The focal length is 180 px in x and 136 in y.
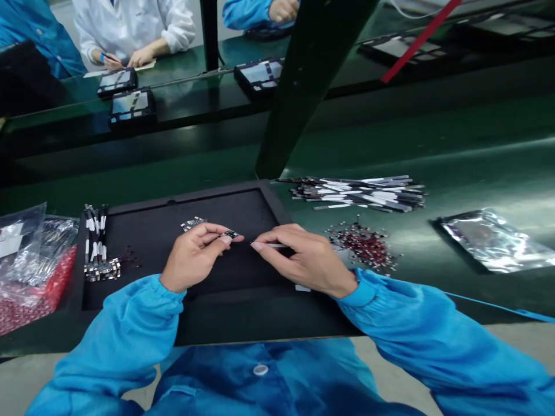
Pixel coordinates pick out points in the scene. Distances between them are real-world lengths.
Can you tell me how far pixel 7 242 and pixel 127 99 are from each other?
70.9cm

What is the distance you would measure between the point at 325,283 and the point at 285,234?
0.275ft

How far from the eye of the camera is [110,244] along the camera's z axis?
269mm

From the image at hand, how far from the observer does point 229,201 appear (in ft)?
1.250

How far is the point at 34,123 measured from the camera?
416 mm

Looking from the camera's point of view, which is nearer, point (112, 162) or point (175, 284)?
point (175, 284)

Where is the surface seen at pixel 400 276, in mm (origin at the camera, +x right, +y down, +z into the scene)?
(173, 142, 393)

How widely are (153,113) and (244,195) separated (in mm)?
507

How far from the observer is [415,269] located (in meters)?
0.407

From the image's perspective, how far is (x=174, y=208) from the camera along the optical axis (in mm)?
343

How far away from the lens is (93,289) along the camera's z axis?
0.222 m

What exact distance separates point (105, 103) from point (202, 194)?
0.737 m

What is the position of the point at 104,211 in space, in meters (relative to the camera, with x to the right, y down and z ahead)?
(-0.349, 0.010, 0.284)

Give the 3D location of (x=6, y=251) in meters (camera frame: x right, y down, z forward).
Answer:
(-0.547, 0.128, 0.187)

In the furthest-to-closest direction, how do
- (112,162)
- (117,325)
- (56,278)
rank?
1. (112,162)
2. (56,278)
3. (117,325)

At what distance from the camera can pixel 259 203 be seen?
0.396 meters

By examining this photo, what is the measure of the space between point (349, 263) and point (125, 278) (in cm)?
38.8

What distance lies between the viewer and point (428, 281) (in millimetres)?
401

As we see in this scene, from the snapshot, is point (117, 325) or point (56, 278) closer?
point (117, 325)

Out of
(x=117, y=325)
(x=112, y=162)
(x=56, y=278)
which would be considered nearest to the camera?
(x=117, y=325)

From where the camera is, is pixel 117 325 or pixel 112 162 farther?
pixel 112 162

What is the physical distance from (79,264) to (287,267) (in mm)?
360

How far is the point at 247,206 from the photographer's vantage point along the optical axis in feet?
1.267
